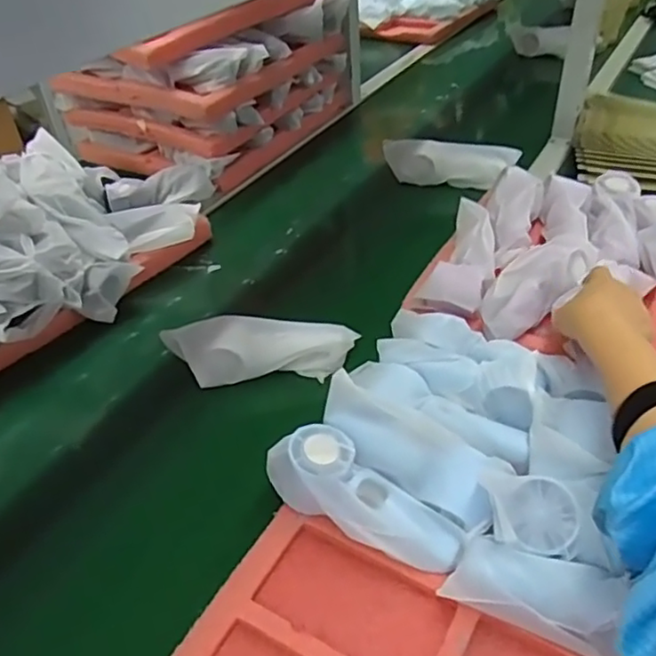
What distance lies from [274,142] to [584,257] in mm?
605

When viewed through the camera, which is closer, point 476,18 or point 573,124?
point 573,124

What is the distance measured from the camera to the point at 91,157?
3.804ft

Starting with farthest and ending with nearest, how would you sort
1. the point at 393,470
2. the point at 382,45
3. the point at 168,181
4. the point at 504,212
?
1. the point at 382,45
2. the point at 168,181
3. the point at 504,212
4. the point at 393,470

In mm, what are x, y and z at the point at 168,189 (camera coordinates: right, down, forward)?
(-241, -209, 938)

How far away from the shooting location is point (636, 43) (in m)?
1.472

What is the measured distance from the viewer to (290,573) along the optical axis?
487mm

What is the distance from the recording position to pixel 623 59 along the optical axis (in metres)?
1.418

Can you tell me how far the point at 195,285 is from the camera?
87.5 cm

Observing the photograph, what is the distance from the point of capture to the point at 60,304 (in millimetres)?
726

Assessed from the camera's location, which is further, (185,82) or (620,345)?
(185,82)

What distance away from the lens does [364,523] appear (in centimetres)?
47.7

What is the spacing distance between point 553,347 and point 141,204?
602mm

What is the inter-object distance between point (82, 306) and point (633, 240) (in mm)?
663

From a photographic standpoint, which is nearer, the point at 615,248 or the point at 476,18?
the point at 615,248

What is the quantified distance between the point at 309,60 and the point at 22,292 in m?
0.690

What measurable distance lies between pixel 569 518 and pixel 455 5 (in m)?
1.563

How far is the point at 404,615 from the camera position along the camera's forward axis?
0.458 metres

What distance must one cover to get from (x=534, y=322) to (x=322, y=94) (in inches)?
28.94

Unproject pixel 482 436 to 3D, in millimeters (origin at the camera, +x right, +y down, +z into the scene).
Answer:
(135, 94, 541)

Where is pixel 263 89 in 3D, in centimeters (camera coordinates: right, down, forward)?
(-10.7, -39.5, 102.7)

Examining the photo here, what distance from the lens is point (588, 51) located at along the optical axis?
39.91 inches

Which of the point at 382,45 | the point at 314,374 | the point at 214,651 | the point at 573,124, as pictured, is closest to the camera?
the point at 214,651
